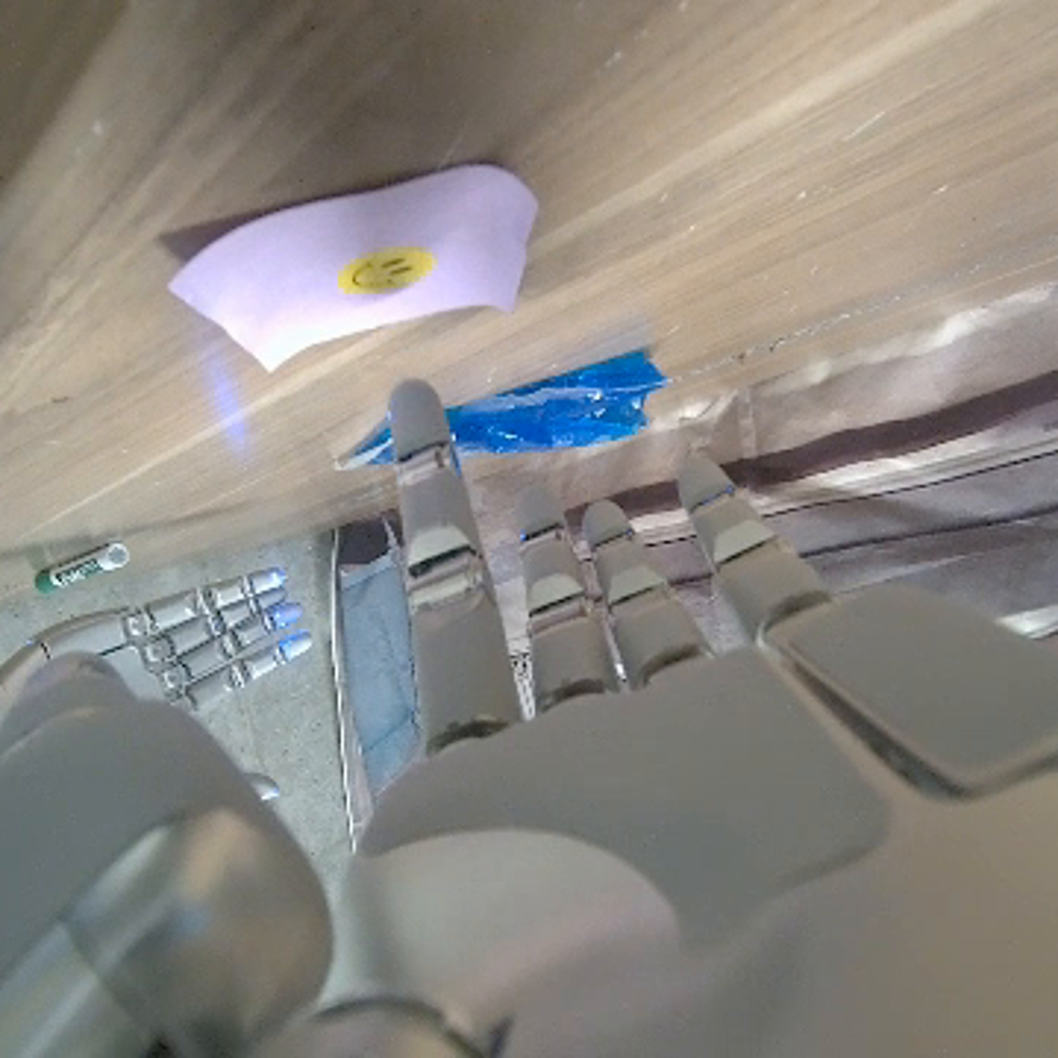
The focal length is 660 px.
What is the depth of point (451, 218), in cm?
14.6
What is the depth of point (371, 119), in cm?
10.7
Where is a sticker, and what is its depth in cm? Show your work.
Pixel: (383, 268)
Endpoints: (338, 283), (432, 259)
Apparent span = √((432 - 338)² + (283 - 259)²) = 97 px
Actual span ≈ 2.4 cm
Depth = focal length · actual span / apparent span = 660 · 2.4 / 97 = 16.3 cm
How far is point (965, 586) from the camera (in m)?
0.641
